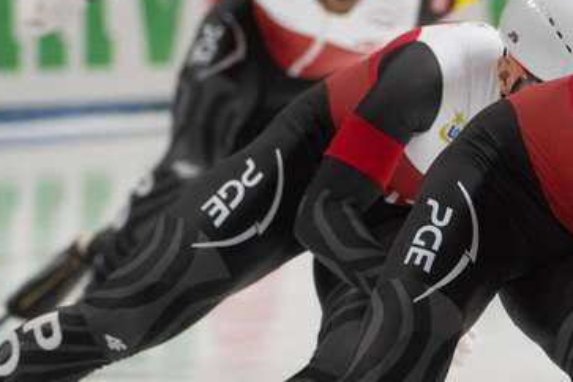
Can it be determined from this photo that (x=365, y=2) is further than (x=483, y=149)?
Yes

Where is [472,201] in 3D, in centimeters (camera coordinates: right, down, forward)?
(30, 2, 721)

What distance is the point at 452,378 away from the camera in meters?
11.7

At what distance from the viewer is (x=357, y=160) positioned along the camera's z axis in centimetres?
791

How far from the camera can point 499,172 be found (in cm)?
733

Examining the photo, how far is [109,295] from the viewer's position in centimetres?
779

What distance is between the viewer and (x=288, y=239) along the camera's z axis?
26.7 ft

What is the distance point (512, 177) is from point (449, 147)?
0.18 metres

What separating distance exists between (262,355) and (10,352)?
14.7 feet

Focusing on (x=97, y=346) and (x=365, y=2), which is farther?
(x=365, y=2)

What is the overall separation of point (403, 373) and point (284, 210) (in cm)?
132

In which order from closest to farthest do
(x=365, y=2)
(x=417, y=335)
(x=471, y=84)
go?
1. (x=417, y=335)
2. (x=471, y=84)
3. (x=365, y=2)

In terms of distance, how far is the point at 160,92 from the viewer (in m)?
25.9

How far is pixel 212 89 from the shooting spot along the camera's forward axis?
1261 cm

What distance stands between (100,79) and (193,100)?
1271 cm

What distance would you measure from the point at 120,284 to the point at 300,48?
4.80 m

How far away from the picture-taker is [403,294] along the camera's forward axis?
6988mm

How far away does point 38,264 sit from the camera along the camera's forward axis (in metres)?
15.4

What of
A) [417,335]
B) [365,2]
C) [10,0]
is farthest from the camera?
[10,0]

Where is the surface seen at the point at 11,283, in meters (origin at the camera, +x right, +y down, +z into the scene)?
(-0.91, 0.31, 14.61)

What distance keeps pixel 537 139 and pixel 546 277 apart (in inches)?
9.8

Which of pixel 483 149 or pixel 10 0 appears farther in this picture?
pixel 10 0

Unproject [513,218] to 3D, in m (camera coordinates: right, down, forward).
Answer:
(0.38, 0.05, 7.33)
